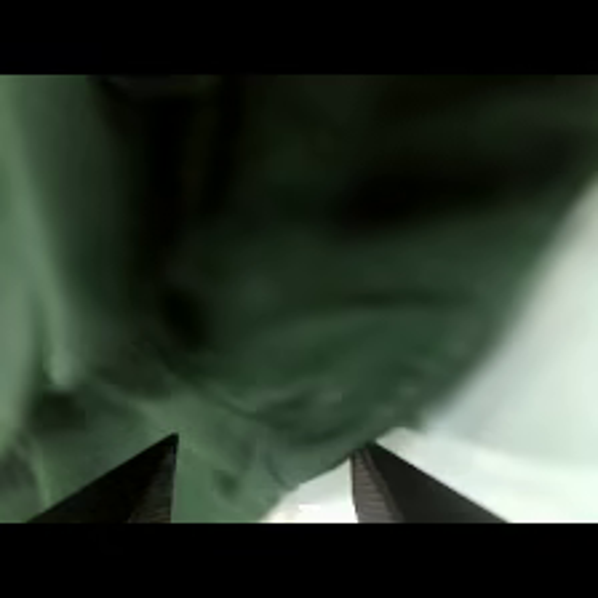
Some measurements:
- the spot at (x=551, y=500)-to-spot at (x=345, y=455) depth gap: 1.6 inches
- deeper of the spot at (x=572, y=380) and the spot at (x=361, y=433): the spot at (x=361, y=433)
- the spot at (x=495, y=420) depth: 5.8 inches
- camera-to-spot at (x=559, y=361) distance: 5.2 inches
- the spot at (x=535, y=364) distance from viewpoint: 5.3 inches
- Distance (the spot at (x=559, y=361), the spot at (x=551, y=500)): 1.4 inches
